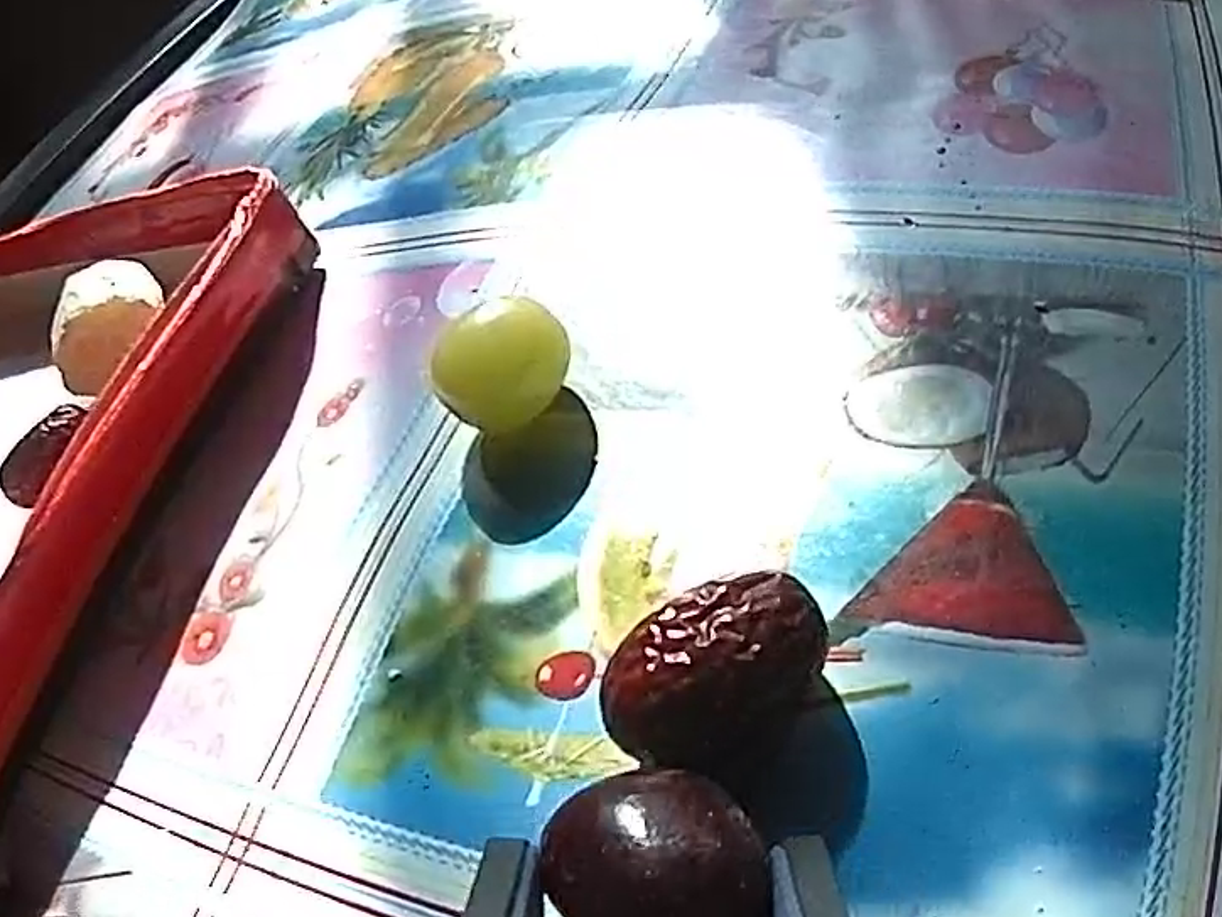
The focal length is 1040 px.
For the green grape at (503,355), is its width over 0.4 inches? Yes or no?
Answer:
yes
Camera distance of the green grape at (503,355)? I need it in inches.
Answer:
7.0 inches
